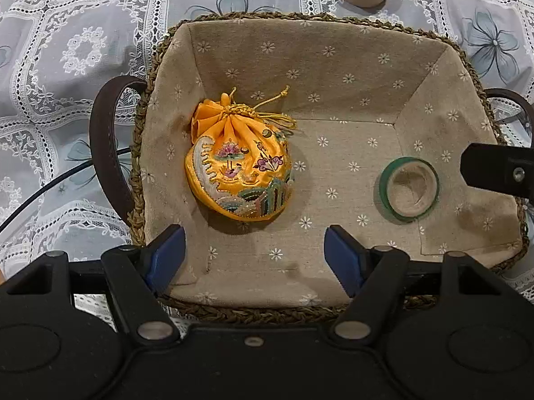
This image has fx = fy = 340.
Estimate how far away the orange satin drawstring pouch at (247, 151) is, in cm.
21.0
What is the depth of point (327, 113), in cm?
26.7
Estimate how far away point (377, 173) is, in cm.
24.8
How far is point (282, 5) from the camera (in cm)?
23.2
